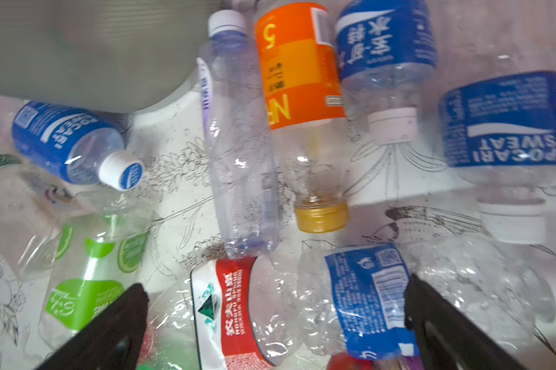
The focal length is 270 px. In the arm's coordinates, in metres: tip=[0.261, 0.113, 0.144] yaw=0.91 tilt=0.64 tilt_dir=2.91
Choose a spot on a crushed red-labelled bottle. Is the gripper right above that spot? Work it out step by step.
Crushed red-labelled bottle: pixel (232, 317)
Spot straight below the gripper: (326, 229)
Offset right in the picture ~ -0.065 m
Offset up in the picture ~ -0.055 m
Picture right, in the arm's axes = (cos(yaw), sin(yaw)) = (cos(0.91), sin(0.91)) = (0.614, 0.790)
Picture up, in the arm's axes = (-sin(yaw), cos(yaw)) = (-0.790, 0.614)
Move = offset right * picture right + offset up * picture up = -0.065 * (0.614, 0.790) + (-0.055) * (-0.790, 0.614) = (0.004, -0.085) m
New position = tip + move = (0.261, 0.113) + (0.004, -0.085) = (0.265, 0.028) m
Distance to move = sqrt(0.004**2 + (-0.085)**2) = 0.085 m
Lined up (within 0.02 m)? 0.085 >= 0.02, so no
